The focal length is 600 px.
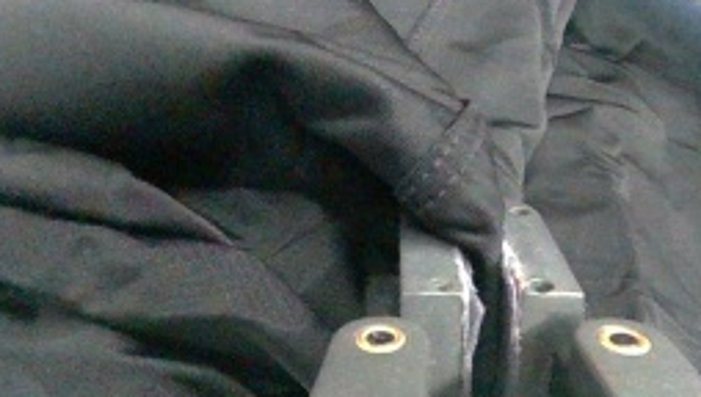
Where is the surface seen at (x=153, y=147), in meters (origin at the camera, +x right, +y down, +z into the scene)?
(-0.031, -0.008, 0.100)

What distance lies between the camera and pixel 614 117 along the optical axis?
184mm

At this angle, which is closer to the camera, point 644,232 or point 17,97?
point 17,97

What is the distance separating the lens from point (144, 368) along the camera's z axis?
8.5 cm

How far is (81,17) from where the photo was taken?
9.8 cm

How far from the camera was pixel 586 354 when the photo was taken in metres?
0.067

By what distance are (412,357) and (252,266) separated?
3.6 centimetres

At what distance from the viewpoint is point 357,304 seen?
0.320 ft

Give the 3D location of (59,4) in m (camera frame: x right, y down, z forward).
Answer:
(-0.045, -0.031, 0.099)

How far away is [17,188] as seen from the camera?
9.1 cm

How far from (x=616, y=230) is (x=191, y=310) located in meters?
0.120

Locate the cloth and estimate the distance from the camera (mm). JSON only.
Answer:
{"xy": [476, 153], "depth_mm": 95}

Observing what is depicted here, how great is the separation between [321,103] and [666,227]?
0.124 meters

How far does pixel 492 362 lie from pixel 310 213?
4.1 cm

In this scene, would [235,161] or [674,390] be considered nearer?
[674,390]

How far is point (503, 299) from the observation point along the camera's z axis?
8.4 cm

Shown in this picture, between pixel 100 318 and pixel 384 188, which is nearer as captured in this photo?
pixel 100 318

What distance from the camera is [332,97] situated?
0.313 feet
